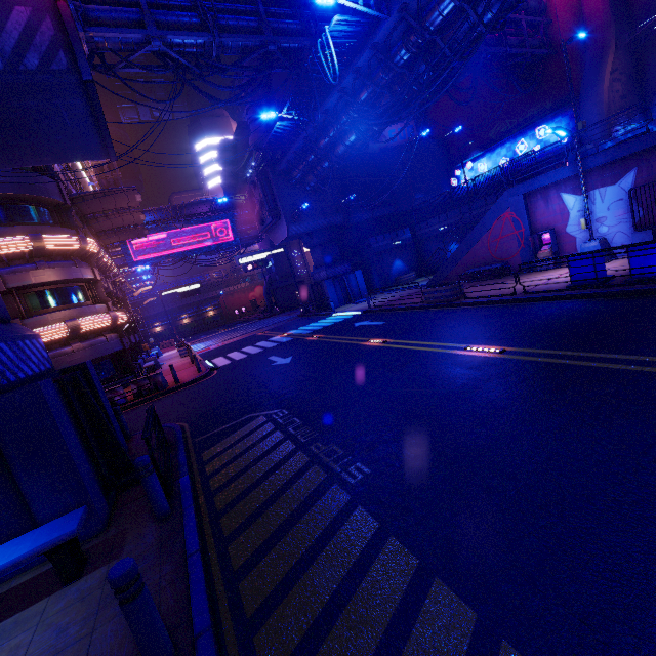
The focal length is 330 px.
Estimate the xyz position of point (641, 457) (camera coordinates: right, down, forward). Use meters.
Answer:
(3.80, 1.57, 3.98)

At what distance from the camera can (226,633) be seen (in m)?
3.37

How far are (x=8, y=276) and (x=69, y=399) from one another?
15.6m

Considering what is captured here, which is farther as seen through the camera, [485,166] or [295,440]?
[485,166]

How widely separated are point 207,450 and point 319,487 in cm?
392

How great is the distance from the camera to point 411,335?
13.0 meters

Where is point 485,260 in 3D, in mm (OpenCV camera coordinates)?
(9924, -4234, 20688)

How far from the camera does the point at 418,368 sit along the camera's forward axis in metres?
9.18

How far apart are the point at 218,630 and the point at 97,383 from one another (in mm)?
7200

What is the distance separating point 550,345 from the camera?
315 inches

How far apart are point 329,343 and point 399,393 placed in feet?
27.5

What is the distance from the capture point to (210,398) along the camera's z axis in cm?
1273

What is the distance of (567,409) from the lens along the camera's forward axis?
5.34 m

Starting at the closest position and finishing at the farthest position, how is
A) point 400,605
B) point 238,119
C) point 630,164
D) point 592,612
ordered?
point 592,612
point 400,605
point 630,164
point 238,119

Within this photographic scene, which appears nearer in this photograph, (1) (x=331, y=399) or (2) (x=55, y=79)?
(2) (x=55, y=79)

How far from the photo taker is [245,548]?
4.45 metres

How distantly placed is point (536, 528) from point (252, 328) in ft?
116

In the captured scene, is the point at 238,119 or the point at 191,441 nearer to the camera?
the point at 191,441

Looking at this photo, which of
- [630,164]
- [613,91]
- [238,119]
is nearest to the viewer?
[630,164]

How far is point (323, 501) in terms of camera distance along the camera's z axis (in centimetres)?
491

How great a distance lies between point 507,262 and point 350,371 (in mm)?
14038

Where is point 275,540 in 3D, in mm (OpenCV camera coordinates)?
(-713, 2872, 4430)

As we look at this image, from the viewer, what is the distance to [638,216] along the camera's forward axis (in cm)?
1405
